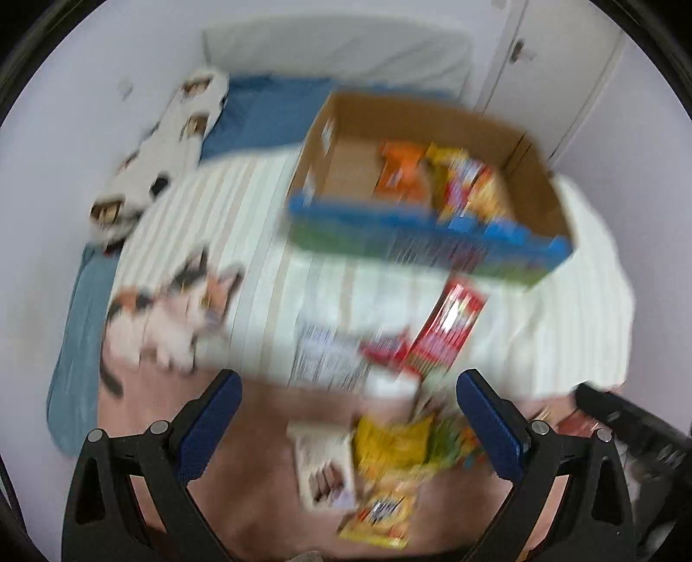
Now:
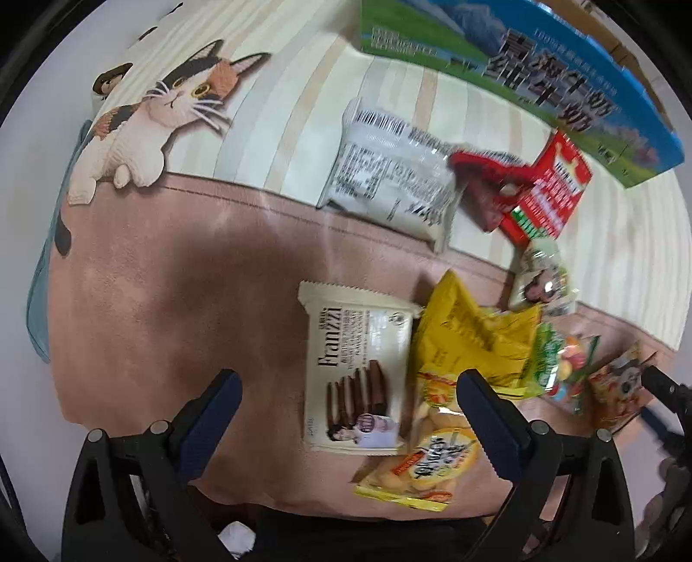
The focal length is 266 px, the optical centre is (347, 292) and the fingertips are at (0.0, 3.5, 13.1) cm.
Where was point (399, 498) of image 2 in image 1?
[369, 538]
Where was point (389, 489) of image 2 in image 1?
[359, 533]
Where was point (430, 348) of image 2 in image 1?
[363, 450]
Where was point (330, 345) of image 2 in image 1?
[308, 455]
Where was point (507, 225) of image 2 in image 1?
[407, 371]
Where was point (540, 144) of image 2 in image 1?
[433, 302]
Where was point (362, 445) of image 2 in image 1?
[335, 508]
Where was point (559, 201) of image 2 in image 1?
[451, 337]
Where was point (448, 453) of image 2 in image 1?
[387, 507]
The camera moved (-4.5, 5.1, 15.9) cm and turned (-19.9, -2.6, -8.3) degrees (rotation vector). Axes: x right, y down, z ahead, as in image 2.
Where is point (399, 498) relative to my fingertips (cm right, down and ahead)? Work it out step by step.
Match in image 1: (369, 538)
Lens distortion: too large to triangulate
Estimated depth ≈ 17.2 cm
Right of the camera ≈ 4.4 cm
Down from the camera ≈ 17.4 cm
From the fingertips = (right, down, depth) - fingertips = (4.4, 17.4, 17.2) - (0.0, 3.5, 13.1) = (4.4, 13.9, 4.1) cm
Between the fingers? no
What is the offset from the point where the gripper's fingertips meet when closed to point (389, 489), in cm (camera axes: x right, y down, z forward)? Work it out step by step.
Match in image 1: (359, 533)
Lens distortion: too large to triangulate
Estimated depth ≈ 17.3 cm
Right of the camera ≈ 3.4 cm
Down from the camera ≈ 16.2 cm
From the fingertips = (right, down, depth) - fingertips = (3.4, 16.2, 17.3) - (0.0, 3.5, 13.1) = (3.4, 12.7, 4.2) cm
Between the fingers? no
